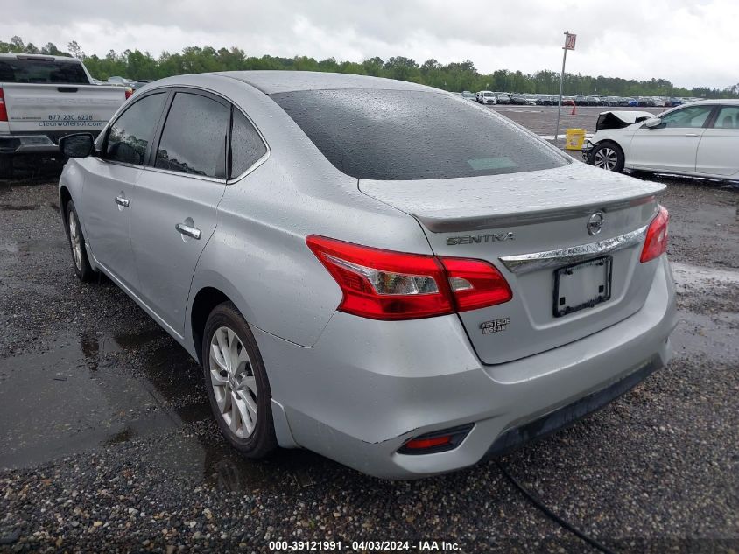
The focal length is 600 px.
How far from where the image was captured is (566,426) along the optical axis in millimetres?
2336

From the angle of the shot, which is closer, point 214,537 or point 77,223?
point 214,537

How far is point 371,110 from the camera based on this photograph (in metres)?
2.78

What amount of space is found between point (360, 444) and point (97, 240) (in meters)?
3.01

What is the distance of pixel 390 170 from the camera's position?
2.34 m

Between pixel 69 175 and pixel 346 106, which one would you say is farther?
pixel 69 175

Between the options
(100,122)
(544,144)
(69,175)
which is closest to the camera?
(544,144)

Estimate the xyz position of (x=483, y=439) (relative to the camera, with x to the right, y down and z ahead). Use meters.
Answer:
(0.39, 0.56, 2.05)

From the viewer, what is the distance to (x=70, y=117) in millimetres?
9301

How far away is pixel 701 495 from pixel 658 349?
24.4 inches

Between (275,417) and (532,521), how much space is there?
1.09 m

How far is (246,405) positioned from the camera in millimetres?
2609

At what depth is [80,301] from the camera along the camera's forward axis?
15.4 ft

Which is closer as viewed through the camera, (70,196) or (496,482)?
(496,482)

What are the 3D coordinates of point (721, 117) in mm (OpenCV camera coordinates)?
(5991, -2716, 10192)

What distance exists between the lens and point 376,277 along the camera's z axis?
192 cm

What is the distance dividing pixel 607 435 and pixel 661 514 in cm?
57

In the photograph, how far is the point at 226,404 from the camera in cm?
279

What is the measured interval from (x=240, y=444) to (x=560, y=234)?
1.62m

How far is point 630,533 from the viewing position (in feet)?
7.50

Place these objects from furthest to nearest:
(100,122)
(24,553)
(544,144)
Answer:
(100,122) > (544,144) > (24,553)

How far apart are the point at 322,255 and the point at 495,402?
76 centimetres

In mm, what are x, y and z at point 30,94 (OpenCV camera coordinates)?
(-5014, -2692, 8832)
